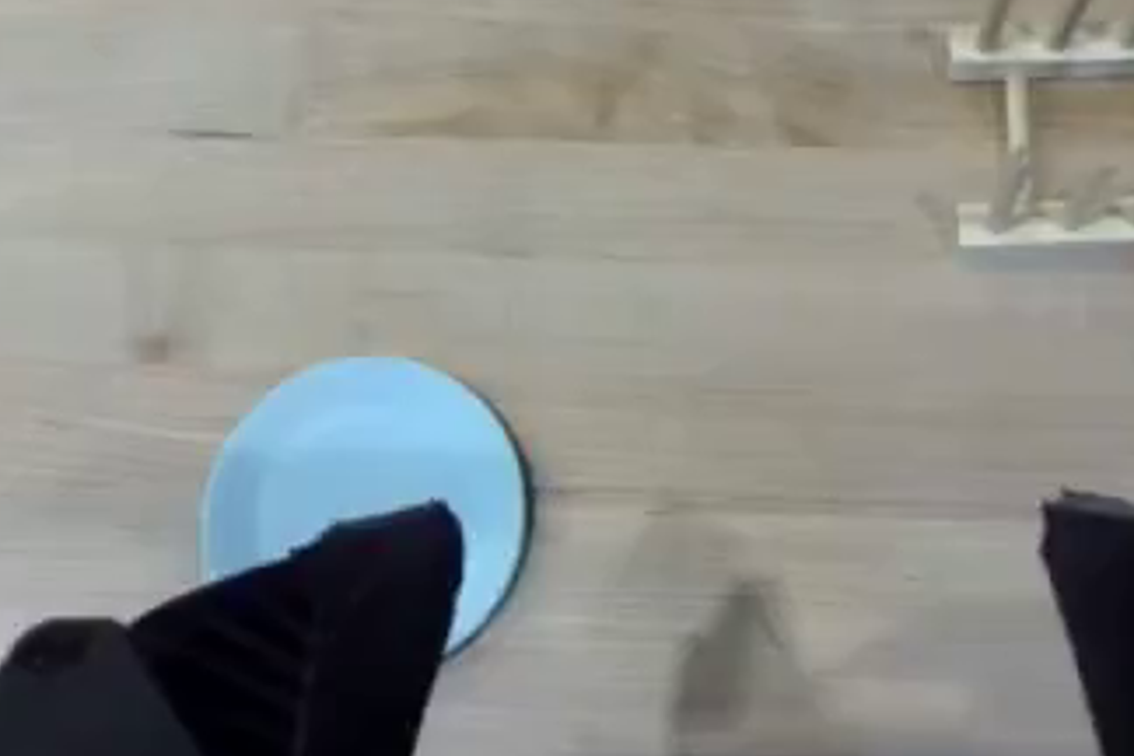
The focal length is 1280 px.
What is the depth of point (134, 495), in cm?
45.9
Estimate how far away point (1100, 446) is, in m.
0.446
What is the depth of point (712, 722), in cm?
43.5
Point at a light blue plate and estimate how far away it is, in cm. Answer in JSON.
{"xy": [372, 439], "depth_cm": 45.4}
